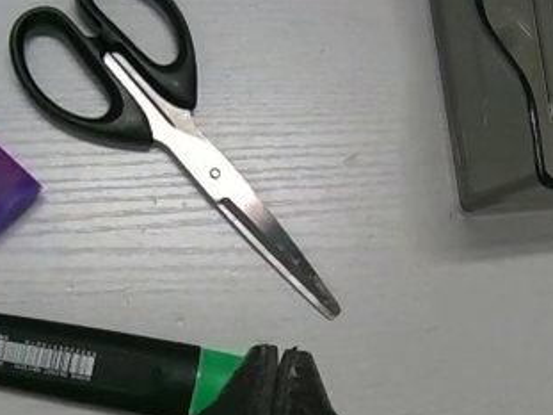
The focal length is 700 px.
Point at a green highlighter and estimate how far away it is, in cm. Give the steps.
Location: (98, 366)
Edge pixels: (99, 407), (112, 331)
Size in pixels = sqrt((112 - 99)**2 + (407 - 331)**2) = 77 px
True size ~ 2.6 cm
Distance = focal length * true size / size in pixels = 700 * 2.6 / 77 = 23.6 cm
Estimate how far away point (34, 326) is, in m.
0.235
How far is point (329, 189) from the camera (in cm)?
27.9
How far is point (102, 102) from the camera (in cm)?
25.7
